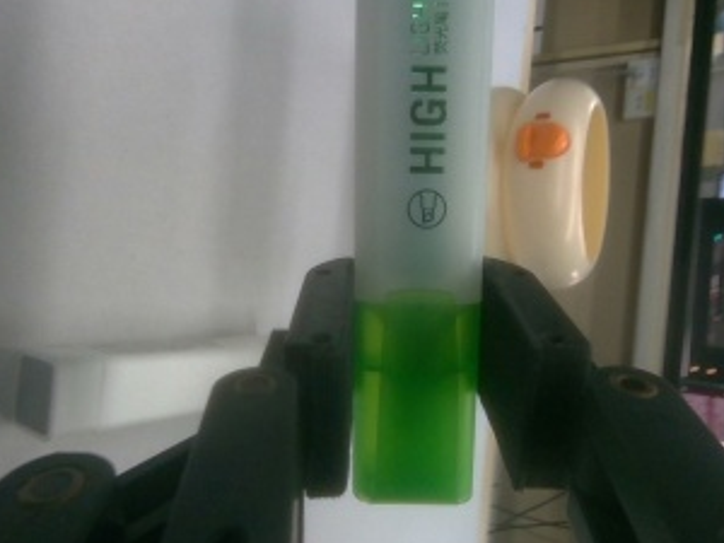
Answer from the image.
Nearer to camera: pixel x=334, y=387, or pixel x=131, y=384? pixel x=334, y=387
Give me the depth of pixel x=177, y=100. Say it as you would aloud. seventeen centimetres
How far back from the lens is pixel x=334, y=355? Say it as you would aloud. seven centimetres
